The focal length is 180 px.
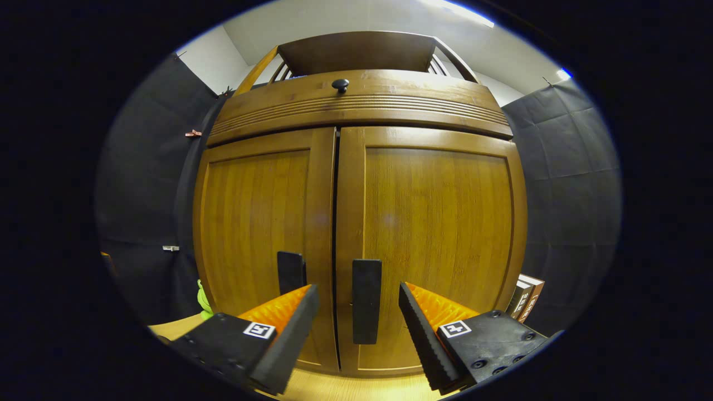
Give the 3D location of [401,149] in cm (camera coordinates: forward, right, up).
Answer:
(20.6, 5.5, 7.7)

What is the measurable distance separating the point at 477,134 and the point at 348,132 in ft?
0.63

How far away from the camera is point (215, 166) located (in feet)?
0.77

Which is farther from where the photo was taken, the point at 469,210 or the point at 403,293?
the point at 469,210

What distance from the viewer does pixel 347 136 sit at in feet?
0.70

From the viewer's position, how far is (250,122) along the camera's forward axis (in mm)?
237

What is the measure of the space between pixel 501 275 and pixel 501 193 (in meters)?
0.13

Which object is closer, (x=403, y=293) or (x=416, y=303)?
(x=416, y=303)

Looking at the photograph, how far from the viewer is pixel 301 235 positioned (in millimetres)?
211

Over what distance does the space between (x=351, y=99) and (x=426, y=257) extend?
27.0 cm

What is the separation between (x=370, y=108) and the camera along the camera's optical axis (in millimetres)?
220

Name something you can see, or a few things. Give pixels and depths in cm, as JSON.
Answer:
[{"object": "brown wooden double-door shoe cabinet", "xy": [357, 223], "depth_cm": 20.3}]

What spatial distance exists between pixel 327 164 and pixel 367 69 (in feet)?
0.77

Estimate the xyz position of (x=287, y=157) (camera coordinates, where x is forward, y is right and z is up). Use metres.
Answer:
(0.223, -0.095, 0.073)

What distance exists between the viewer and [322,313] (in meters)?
0.20

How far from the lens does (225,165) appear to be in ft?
0.76

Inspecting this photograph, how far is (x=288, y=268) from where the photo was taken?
174 millimetres
